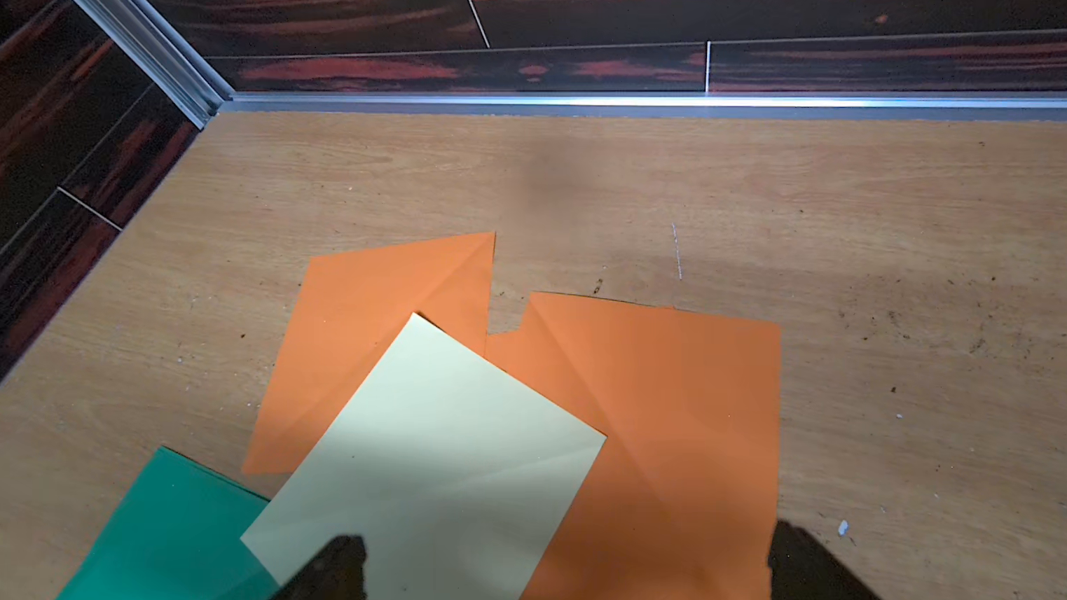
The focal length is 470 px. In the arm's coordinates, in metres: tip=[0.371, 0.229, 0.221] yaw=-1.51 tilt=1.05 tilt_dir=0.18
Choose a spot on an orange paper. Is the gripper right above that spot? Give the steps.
Orange paper: at (668, 455)
Going straight down, the gripper lands at: (634, 598)
Gap right in the image: about 0.028 m
Gap up in the image: about 0.073 m
Image right, in the arm's axes = (cos(yaw), sin(yaw)) = (cos(-1.51), sin(-1.51)) = (0.061, -0.998)
Image up, in the arm's axes = (-sin(yaw), cos(yaw)) = (0.998, 0.061)
Move = gap right * image right + gap up * image up = 0.028 * (0.061, -0.998) + 0.073 * (0.998, 0.061) = (0.075, -0.023) m
Target = tip + move = (0.371, 0.229) + (0.075, -0.023) = (0.446, 0.206) m
Distance to move = sqrt(0.075^2 + (-0.023)^2) = 0.078 m
Lined up (within 0.02 m)? 0.078 >= 0.02, so no
